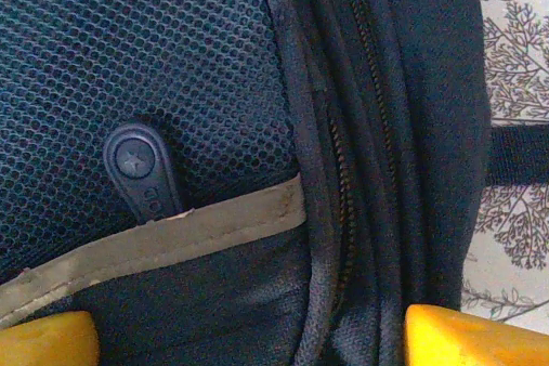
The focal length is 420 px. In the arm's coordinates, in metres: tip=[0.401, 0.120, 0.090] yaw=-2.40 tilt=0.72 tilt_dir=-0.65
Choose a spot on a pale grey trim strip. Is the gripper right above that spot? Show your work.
Pale grey trim strip: at (121, 253)
Going straight down, the gripper lands at: (248, 329)
Error right in the image ≈ -0.024 m
Error up in the image ≈ 0.017 m
Image right, in the arm's axes = (cos(yaw), sin(yaw)) = (cos(-2.40), sin(-2.40)) = (-0.737, -0.675)
Image up, in the arm's axes = (-sin(yaw), cos(yaw)) = (0.675, -0.737)
Move = error right × image right + error up × image up = -0.024 × (-0.737, -0.675) + 0.017 × (0.675, -0.737) = (0.029, 0.004) m
New position = tip + move = (0.401, 0.120) + (0.029, 0.004) = (0.430, 0.124) m
Length of the move = √(0.029² + 0.004²) = 0.029 m
Lined up (within 0.02 m)? 0.029 ≥ 0.02, so no
